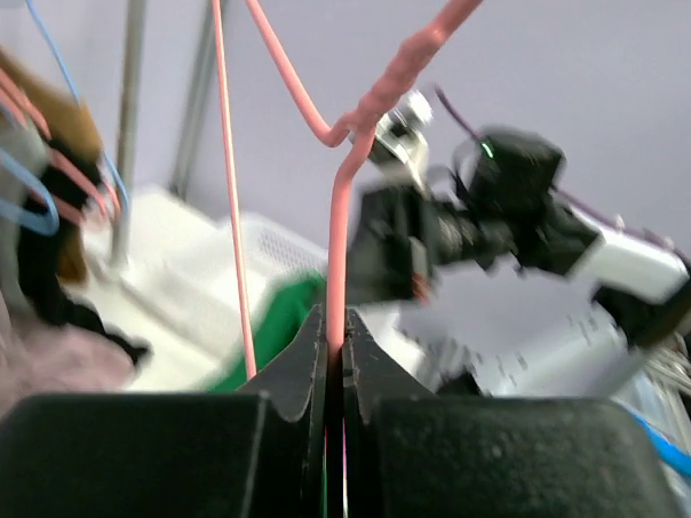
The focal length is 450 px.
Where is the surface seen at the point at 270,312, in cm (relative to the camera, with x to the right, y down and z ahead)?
(-5.7, 4.1, 33.7)

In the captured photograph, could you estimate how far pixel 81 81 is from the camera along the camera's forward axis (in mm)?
736

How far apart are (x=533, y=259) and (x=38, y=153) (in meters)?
0.433

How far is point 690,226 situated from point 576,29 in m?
0.371

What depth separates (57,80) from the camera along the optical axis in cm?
69.9

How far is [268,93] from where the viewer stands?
929 mm

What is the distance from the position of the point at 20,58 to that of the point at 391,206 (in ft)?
2.038

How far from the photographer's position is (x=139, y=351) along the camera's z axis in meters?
0.622

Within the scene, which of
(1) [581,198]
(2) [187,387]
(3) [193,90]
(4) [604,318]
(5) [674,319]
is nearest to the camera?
(5) [674,319]

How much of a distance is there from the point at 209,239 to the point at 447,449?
76.7 centimetres

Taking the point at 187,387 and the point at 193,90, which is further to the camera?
the point at 193,90

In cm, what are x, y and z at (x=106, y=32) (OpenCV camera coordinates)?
(-39.3, -37.3, 72.9)

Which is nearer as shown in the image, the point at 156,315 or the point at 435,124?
the point at 156,315

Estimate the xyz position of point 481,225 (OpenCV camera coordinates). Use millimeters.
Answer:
(119, -29, 390)

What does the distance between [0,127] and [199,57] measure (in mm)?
672

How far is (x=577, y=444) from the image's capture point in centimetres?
3.2

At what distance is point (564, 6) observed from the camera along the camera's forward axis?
2.258ft

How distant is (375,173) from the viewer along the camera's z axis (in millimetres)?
903

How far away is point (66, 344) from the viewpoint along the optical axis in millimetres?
567

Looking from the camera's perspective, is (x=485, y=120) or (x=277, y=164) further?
(x=277, y=164)

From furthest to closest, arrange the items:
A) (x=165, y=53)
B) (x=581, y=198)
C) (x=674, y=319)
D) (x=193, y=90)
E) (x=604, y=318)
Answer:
(x=193, y=90) → (x=165, y=53) → (x=581, y=198) → (x=604, y=318) → (x=674, y=319)

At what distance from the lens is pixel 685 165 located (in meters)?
0.700

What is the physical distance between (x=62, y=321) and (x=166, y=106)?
22.14 inches
